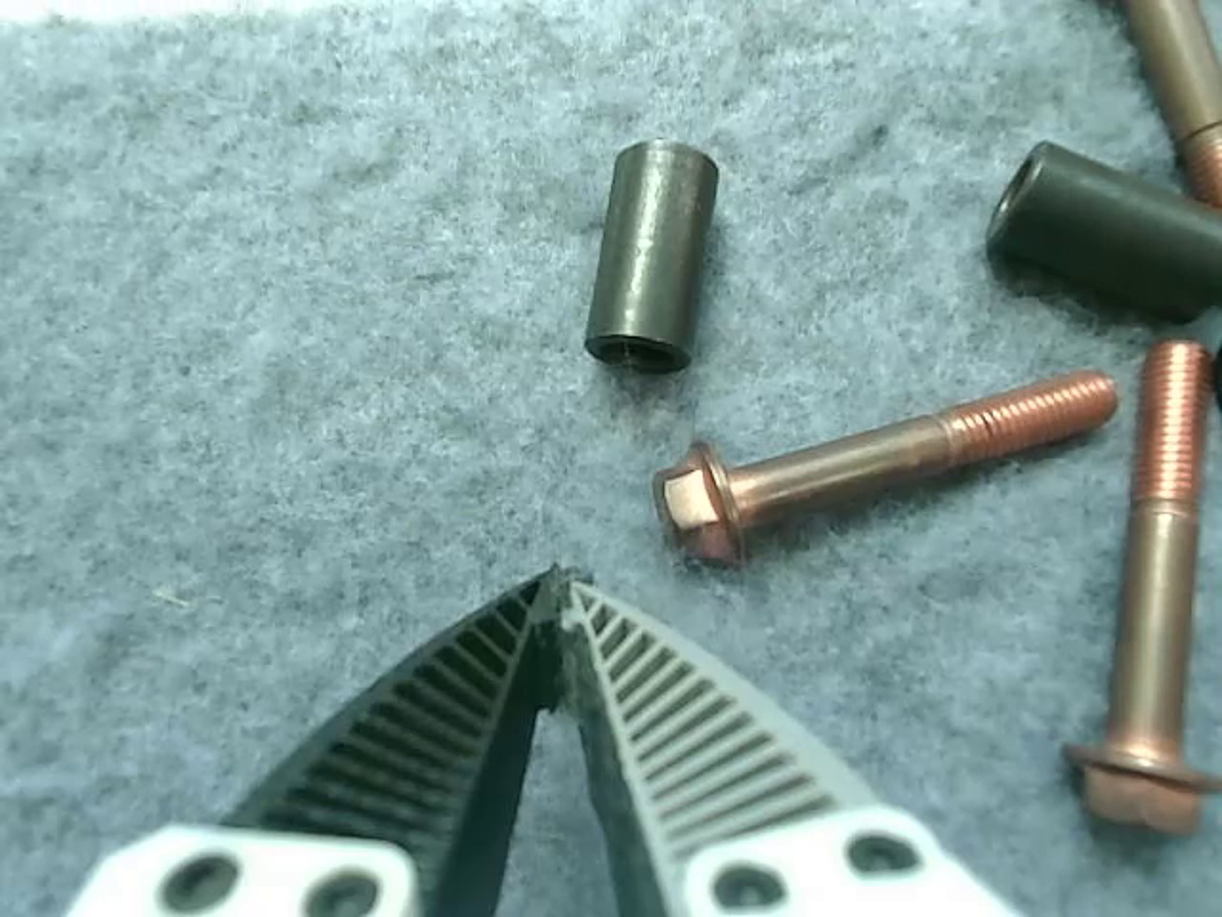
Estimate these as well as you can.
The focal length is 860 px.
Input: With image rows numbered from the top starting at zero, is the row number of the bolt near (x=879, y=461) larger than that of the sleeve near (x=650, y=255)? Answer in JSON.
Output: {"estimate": "yes"}
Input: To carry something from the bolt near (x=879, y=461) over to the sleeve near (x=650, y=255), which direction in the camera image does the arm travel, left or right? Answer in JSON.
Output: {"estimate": "left"}
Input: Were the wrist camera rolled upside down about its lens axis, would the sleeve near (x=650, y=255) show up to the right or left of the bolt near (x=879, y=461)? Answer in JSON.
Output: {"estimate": "right"}
